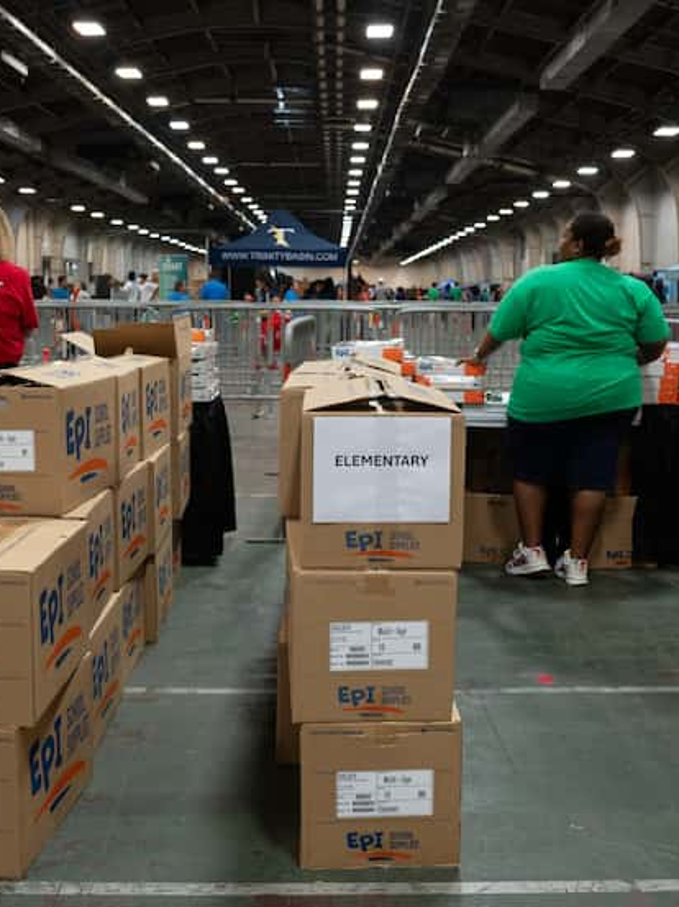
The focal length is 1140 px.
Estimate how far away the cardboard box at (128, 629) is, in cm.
428.1
